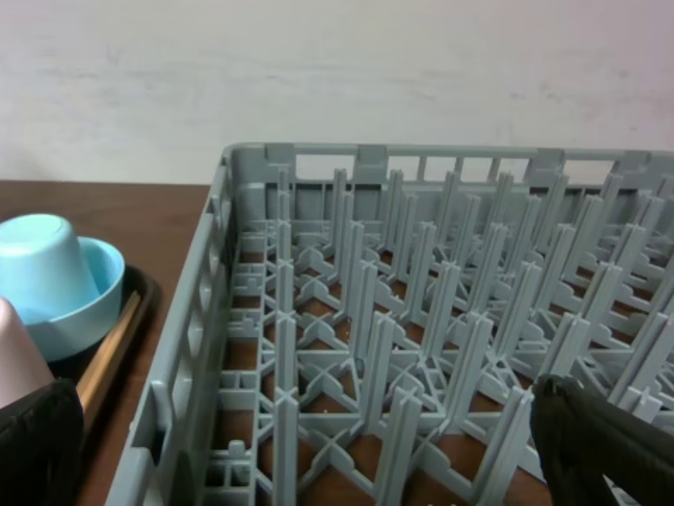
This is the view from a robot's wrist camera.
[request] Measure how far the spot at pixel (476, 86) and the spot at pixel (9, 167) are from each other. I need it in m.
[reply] Best guess: 0.598 m.
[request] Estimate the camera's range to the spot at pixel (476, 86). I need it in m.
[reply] I'd estimate 0.550 m.
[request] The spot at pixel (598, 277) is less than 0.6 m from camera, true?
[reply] Yes
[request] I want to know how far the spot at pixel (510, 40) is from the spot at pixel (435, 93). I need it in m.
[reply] About 0.095 m apart.
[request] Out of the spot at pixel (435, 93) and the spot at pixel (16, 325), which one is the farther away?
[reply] The spot at pixel (435, 93) is more distant.
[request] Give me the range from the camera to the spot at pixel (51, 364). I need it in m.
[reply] It's roughly 0.305 m from the lens.
